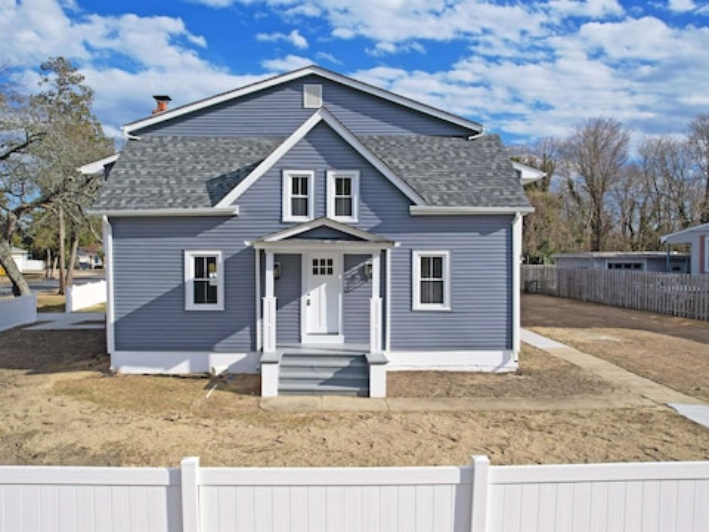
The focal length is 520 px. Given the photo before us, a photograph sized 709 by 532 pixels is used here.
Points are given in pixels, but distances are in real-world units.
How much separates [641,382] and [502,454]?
5.94m

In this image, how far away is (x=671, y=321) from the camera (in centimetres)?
2081

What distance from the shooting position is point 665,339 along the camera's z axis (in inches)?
667

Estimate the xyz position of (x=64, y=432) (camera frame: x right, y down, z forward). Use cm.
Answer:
(-461, 263, 807)

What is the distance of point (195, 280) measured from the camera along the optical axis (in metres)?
12.3

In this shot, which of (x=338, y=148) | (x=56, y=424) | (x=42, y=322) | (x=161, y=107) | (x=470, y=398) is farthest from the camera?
(x=42, y=322)

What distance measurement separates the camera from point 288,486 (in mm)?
3772

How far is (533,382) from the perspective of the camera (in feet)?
37.8

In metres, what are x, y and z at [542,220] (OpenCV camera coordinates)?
(16.61, -3.99, 46.60)

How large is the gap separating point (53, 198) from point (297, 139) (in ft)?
69.4

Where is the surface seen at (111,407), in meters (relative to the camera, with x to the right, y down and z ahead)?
(-4.52, 2.62, 9.48)

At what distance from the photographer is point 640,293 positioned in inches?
981

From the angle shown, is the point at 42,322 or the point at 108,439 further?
the point at 42,322

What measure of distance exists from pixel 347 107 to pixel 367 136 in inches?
38.1

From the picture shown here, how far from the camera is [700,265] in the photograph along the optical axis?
27.8 meters

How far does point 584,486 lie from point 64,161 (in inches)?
1122

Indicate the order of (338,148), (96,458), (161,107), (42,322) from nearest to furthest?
(96,458) < (338,148) < (161,107) < (42,322)

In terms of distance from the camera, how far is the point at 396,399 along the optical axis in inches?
399

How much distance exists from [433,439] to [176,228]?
307 inches

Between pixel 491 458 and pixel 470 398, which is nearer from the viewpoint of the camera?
pixel 491 458

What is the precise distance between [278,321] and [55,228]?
158 ft

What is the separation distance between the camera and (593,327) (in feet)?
64.5

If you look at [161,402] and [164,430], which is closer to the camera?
[164,430]
